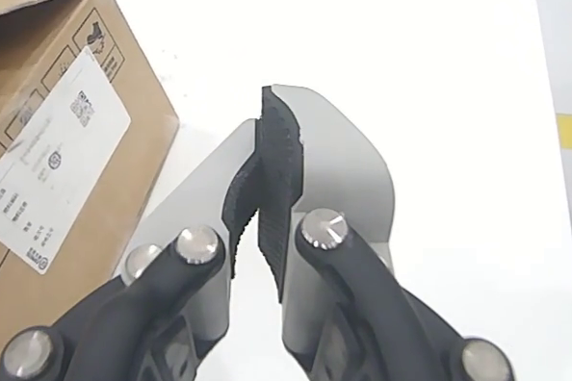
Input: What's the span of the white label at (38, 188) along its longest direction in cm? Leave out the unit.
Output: 12.2
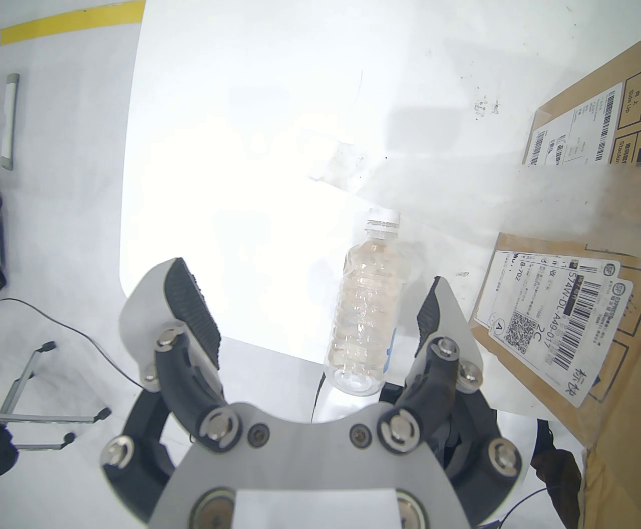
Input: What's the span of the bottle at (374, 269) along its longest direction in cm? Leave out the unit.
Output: 17.9
